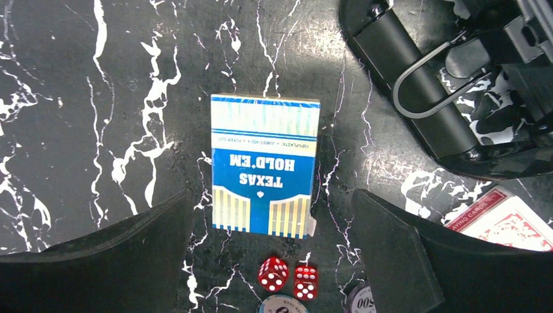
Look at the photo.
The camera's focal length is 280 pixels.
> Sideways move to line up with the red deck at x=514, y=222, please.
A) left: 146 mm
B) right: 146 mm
B)
